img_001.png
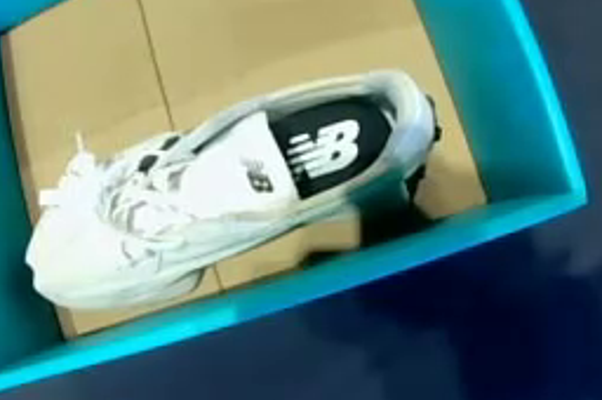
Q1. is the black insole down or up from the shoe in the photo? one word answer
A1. up

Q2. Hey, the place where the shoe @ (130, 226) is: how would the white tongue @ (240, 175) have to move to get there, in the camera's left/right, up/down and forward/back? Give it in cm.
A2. left by 6.9, down by 2.7, forward by 1.4

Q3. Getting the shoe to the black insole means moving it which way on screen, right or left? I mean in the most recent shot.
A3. right

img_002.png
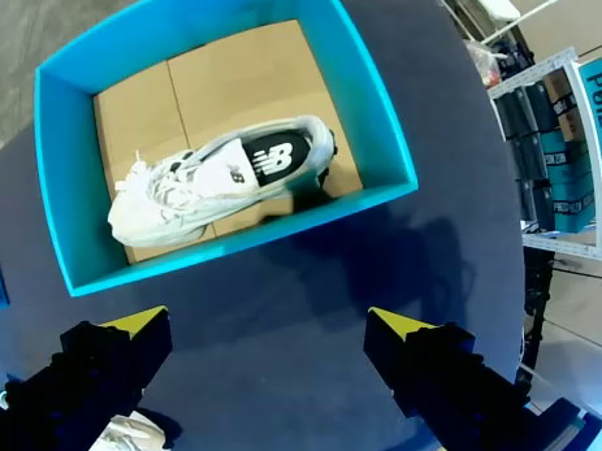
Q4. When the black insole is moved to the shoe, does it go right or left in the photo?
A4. left

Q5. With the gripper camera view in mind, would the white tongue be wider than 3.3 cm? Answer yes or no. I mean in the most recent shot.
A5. yes

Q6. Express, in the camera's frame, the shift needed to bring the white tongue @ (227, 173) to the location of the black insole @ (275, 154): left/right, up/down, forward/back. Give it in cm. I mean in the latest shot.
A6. right by 4.8, up by 3.0, forward by 5.1

